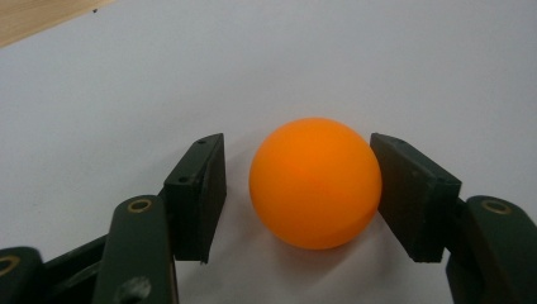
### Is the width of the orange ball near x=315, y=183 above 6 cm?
No.

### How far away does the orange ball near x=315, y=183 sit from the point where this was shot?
7.3 cm.

